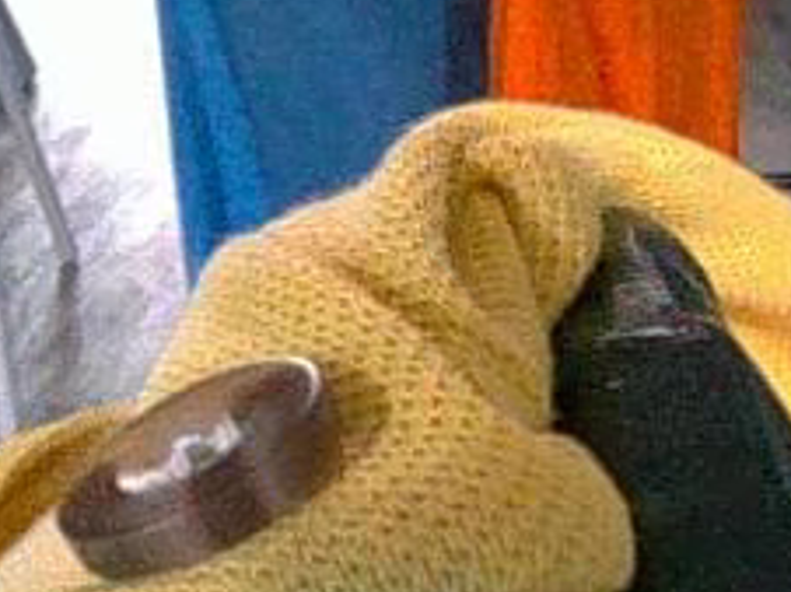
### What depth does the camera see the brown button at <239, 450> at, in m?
The brown button at <239, 450> sits about 0.061 m away.

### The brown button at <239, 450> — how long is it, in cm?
I'd say 1.3 cm.

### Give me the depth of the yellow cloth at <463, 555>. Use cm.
That's 5.9 cm.

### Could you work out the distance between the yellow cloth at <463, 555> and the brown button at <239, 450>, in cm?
I get 1.0 cm.

